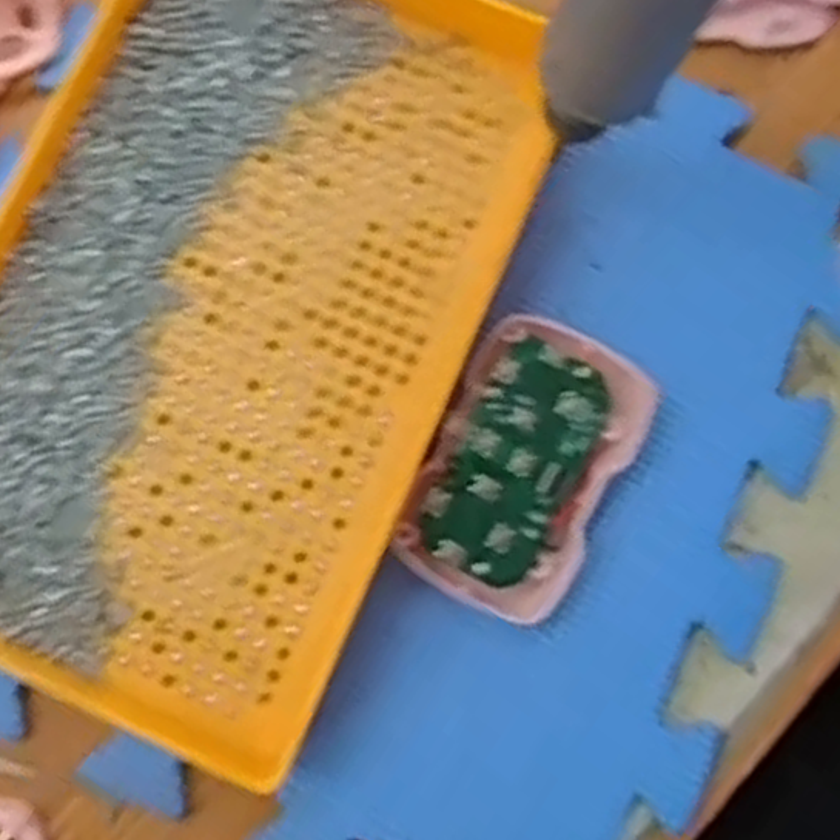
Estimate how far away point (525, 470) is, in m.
0.355
